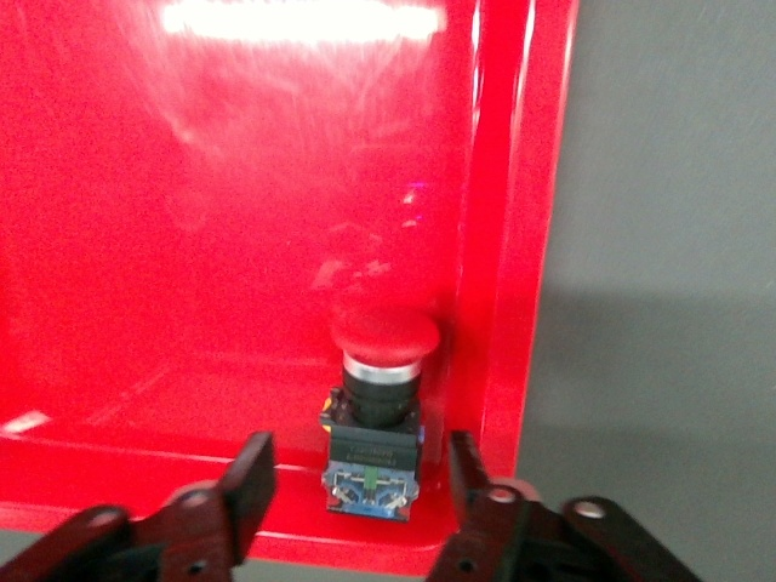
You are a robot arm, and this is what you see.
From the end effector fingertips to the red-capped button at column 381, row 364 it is 39 mm.
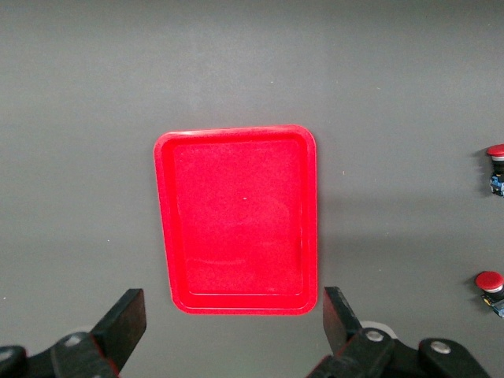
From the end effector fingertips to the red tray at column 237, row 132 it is 365 mm.
